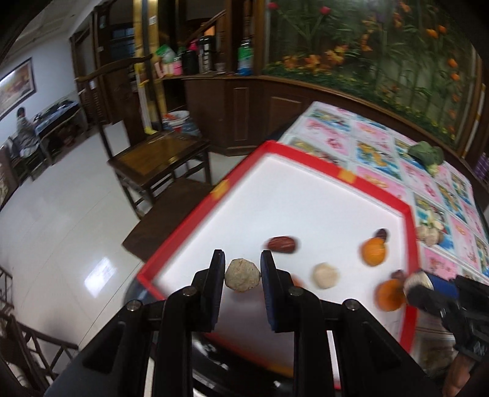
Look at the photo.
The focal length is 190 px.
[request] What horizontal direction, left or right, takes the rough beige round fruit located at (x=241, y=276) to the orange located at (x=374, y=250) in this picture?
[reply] Right.
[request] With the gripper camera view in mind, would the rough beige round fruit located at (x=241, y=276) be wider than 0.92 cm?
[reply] Yes.
